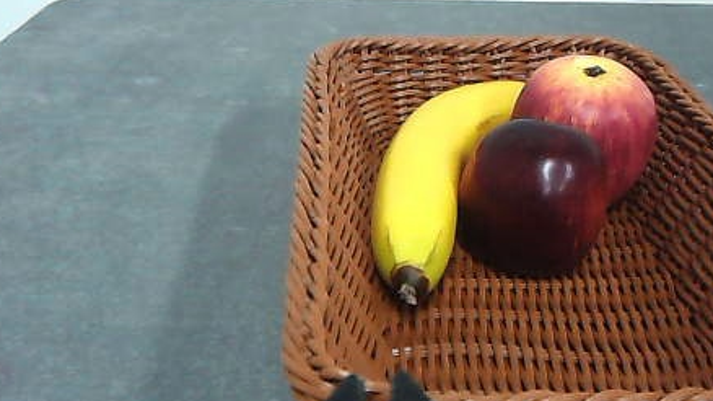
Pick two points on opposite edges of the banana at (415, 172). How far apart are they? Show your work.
Actual size ~ 3.9 cm
Edges: (382, 158), (457, 190)
Size in pixels = sqrt((457 - 382)**2 + (190 - 158)**2) = 82 px
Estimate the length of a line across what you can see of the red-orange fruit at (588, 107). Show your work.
Actual size ~ 6.7 cm
Edges: (543, 66), (647, 162)
Size in pixels = sqrt((647 - 543)**2 + (162 - 66)**2) = 142 px
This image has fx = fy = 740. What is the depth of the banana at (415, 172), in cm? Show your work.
Depth = focal length * actual size / size in pixels = 740 * 3.9 / 82 = 35.2 cm
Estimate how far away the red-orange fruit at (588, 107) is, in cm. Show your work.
Depth = focal length * actual size / size in pixels = 740 * 6.7 / 142 = 34.9 cm
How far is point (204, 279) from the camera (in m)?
0.338
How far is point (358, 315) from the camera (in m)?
0.267
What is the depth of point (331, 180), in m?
0.297
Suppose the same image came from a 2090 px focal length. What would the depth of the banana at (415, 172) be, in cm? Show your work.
Depth = focal length * actual size / size in pixels = 2090 * 3.9 / 82 = 99.4 cm
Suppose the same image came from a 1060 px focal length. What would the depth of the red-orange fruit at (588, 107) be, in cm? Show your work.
Depth = focal length * actual size / size in pixels = 1060 * 6.7 / 142 = 50.0 cm
